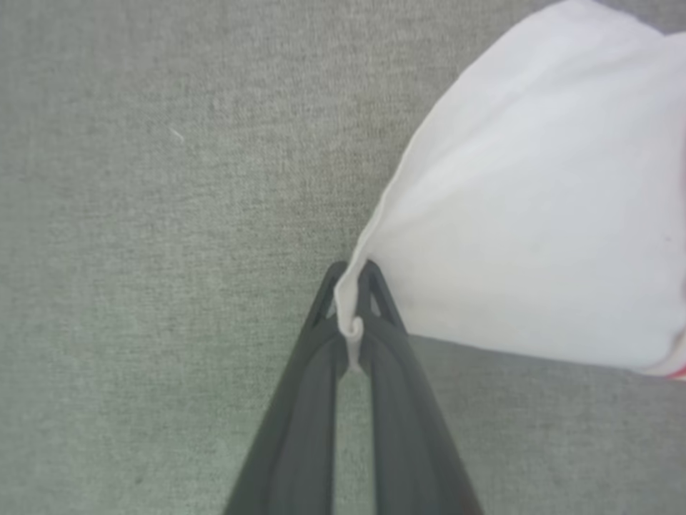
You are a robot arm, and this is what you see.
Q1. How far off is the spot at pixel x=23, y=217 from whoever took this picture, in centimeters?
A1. 14.2 centimeters

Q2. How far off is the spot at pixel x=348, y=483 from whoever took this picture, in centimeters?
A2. 12.2 centimeters

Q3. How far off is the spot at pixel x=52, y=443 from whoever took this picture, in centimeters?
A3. 13.9 centimeters

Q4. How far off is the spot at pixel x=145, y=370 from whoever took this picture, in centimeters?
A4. 13.1 centimeters

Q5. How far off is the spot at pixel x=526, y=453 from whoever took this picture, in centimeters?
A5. 11.4 centimeters

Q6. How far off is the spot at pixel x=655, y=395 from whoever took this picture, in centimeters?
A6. 10.9 centimeters

